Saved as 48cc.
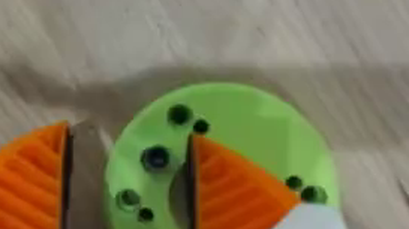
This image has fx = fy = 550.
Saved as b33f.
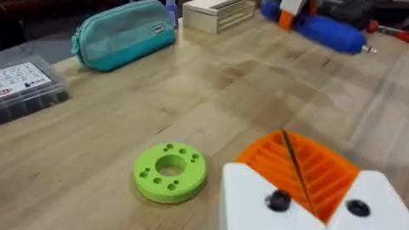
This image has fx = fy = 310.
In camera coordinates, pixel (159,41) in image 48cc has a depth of 23.0 cm.
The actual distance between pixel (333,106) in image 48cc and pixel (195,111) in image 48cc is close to 6.0 cm.
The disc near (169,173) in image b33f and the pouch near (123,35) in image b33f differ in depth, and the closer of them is the disc.
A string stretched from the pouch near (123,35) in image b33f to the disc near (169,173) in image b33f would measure 35.7 cm.
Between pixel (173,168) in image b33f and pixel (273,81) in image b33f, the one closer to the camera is pixel (173,168) in image b33f.
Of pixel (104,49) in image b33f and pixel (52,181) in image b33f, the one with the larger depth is pixel (104,49) in image b33f.
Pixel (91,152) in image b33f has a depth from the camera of 42.1 cm.
